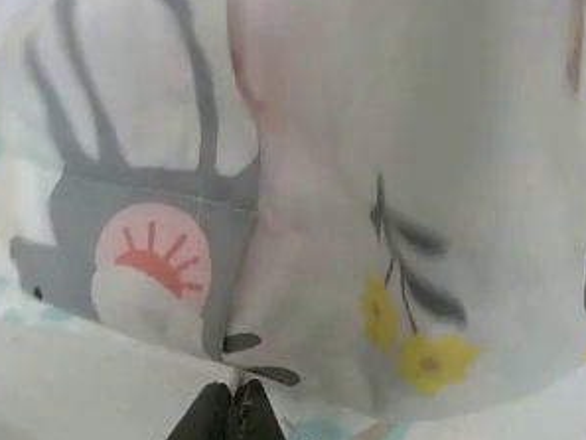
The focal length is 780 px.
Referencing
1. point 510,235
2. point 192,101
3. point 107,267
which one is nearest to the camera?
point 510,235

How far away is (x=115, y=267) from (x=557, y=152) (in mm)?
112

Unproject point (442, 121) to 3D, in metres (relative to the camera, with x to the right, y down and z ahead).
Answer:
(0.029, -0.019, 0.157)

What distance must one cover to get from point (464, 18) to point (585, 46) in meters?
0.024

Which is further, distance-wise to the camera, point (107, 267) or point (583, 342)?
point (107, 267)

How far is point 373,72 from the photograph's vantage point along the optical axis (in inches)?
6.38

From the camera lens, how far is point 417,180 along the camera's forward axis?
162 millimetres

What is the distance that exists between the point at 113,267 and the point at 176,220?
0.078 ft

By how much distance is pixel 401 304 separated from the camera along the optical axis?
17.2 cm

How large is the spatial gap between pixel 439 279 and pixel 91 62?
3.71 inches

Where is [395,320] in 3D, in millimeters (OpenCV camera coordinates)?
(23, 23, 175)

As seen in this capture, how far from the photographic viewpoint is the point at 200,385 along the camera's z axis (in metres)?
0.224

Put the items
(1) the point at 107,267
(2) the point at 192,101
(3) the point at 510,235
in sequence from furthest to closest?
(1) the point at 107,267 → (2) the point at 192,101 → (3) the point at 510,235

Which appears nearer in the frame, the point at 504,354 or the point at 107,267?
the point at 504,354

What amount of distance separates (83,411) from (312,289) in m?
0.099

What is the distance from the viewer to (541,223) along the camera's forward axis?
0.158 metres

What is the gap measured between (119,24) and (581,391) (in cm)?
14.5

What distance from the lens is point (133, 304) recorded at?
20.6 cm

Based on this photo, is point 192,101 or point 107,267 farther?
point 107,267

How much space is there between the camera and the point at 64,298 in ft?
0.702

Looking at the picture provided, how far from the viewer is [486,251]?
6.30 inches

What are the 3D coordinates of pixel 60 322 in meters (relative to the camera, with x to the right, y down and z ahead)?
(-0.068, 0.030, 0.225)

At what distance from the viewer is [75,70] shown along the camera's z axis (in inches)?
7.37
